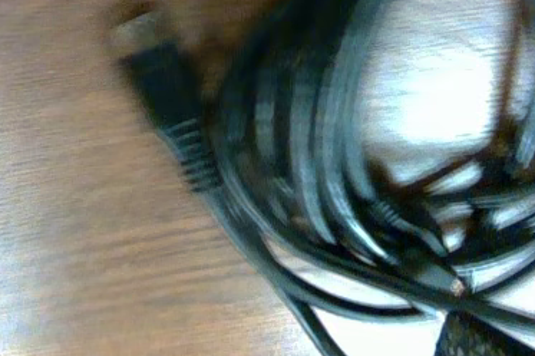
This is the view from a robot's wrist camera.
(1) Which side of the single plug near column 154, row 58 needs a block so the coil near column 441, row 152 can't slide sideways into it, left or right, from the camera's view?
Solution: Right
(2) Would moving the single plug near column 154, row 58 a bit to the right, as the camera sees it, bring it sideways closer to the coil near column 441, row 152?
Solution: Yes
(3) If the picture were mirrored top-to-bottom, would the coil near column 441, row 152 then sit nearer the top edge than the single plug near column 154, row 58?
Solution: Yes
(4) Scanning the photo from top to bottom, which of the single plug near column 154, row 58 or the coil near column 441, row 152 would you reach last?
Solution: The coil
